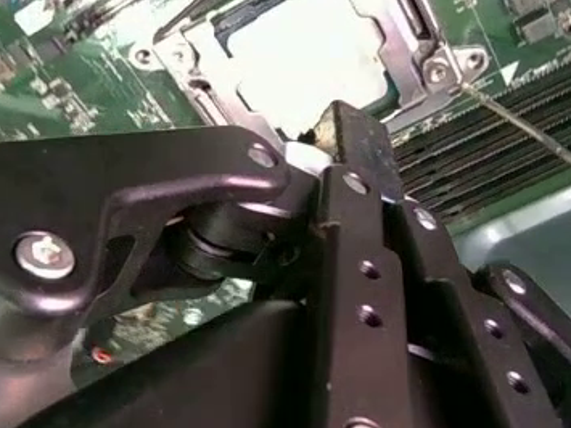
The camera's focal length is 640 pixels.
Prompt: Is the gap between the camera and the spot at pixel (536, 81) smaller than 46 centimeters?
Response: yes

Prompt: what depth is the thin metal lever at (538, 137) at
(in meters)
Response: approximately 0.221 meters

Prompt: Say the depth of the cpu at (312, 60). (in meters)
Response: approximately 0.203 meters

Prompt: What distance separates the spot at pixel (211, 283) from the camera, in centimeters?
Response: approximately 11.6 centimeters

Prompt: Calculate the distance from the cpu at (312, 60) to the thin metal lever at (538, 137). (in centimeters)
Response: approximately 8.5 centimeters

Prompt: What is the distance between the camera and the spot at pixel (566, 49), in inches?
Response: approximately 8.1 inches

